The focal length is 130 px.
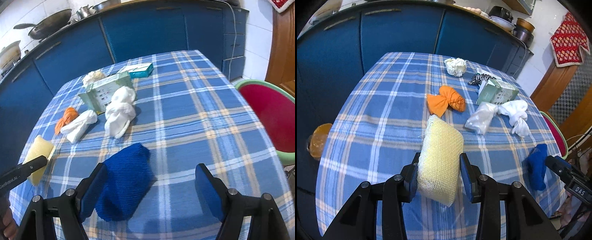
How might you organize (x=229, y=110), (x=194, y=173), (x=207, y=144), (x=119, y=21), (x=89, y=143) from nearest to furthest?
(x=194, y=173) → (x=207, y=144) → (x=229, y=110) → (x=89, y=143) → (x=119, y=21)

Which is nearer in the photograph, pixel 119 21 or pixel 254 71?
pixel 119 21

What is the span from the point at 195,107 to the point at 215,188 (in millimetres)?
151

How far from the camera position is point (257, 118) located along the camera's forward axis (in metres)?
0.154

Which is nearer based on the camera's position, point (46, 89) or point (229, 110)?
point (229, 110)

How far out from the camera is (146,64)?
32.0 centimetres

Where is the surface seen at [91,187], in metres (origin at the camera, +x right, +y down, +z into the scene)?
(-0.039, 0.045, 0.076)

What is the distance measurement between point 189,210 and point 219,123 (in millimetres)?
123

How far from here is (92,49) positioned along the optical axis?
540 millimetres

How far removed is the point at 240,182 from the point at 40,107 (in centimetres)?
85.5

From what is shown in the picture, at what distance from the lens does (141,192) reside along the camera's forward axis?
124 mm

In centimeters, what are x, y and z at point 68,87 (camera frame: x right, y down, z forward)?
(-30.7, -13.1, 43.9)

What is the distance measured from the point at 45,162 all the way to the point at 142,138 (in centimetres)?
17.5

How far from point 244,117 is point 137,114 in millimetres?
176

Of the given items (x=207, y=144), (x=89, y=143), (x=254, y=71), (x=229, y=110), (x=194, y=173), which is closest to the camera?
(x=194, y=173)

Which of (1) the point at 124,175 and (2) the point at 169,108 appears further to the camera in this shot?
(2) the point at 169,108

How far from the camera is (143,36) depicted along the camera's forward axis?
1.960 feet

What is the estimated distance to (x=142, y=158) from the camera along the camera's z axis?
0.131m

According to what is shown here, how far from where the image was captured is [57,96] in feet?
1.372

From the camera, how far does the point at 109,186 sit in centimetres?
11.2

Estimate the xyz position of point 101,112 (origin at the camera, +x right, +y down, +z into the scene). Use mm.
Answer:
(-90, -16, 249)

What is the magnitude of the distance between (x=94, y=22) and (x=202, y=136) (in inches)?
25.55

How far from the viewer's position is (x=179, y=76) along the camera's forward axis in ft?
0.928
